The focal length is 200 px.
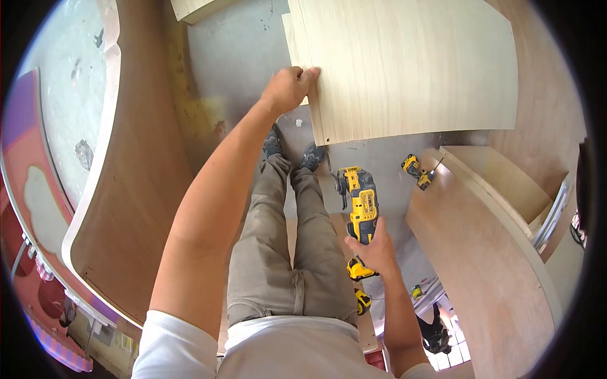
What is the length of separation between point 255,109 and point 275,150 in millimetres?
646

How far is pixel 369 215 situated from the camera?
407 mm

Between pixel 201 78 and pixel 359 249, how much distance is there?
1004mm

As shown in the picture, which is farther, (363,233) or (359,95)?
(363,233)

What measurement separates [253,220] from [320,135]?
13.67 inches

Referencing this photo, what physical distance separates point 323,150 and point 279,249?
0.634 metres

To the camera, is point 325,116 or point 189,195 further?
point 325,116

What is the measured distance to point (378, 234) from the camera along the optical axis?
39.9cm

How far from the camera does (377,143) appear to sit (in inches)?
40.33

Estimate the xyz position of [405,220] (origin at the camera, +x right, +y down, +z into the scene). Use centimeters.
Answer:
(88.7, 27.2, 137.1)

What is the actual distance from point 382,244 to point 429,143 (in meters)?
1.004

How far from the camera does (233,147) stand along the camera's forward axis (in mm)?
243

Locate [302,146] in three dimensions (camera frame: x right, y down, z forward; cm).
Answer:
(4.1, -21.4, 101.0)

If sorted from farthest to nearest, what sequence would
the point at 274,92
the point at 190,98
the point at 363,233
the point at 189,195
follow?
the point at 190,98 > the point at 363,233 > the point at 274,92 > the point at 189,195

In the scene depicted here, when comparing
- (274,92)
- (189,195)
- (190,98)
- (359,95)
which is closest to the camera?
(189,195)

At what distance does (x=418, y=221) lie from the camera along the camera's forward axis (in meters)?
1.143

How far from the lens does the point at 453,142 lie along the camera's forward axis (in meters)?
1.051

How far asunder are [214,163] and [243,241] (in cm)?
35.0

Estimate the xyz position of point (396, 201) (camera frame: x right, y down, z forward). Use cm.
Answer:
(71.9, 10.0, 124.2)

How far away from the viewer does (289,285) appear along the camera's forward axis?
44.3 cm

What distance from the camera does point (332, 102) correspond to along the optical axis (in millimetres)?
371

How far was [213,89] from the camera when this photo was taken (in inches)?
32.70
